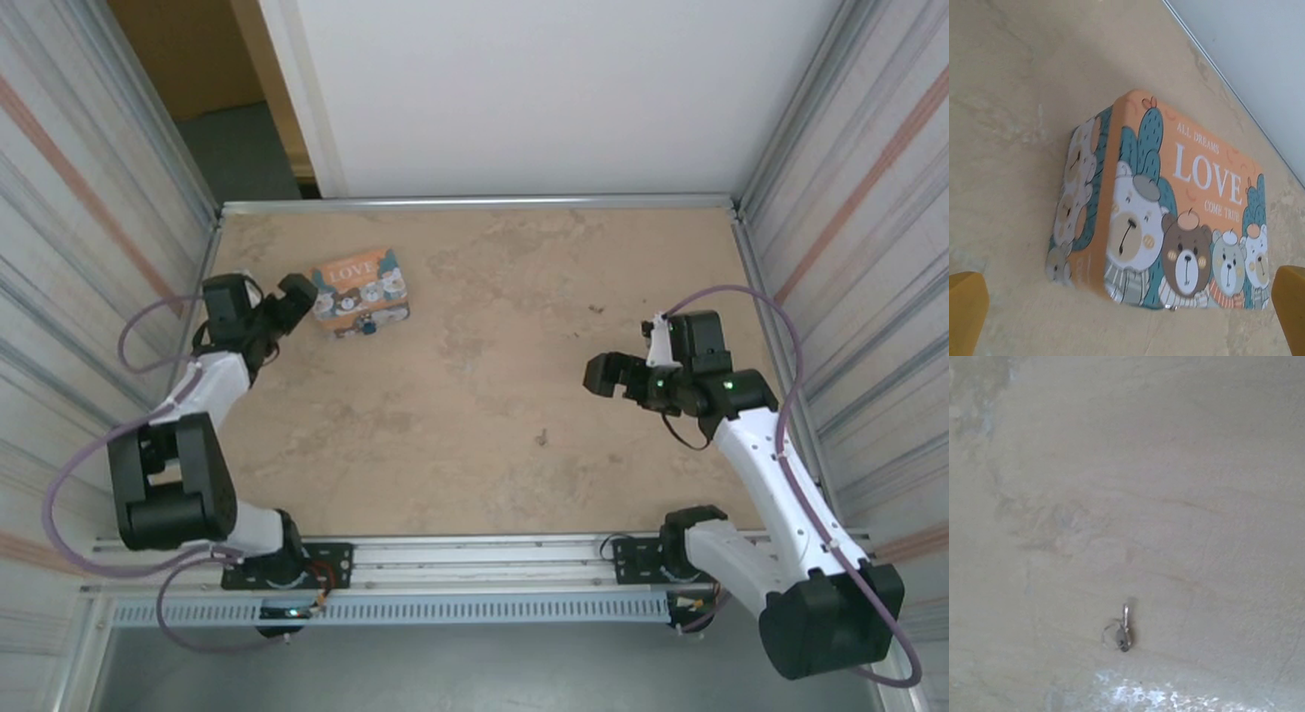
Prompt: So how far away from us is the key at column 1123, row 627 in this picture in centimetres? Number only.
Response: 26.8

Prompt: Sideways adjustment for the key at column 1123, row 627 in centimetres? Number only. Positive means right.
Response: -2.0

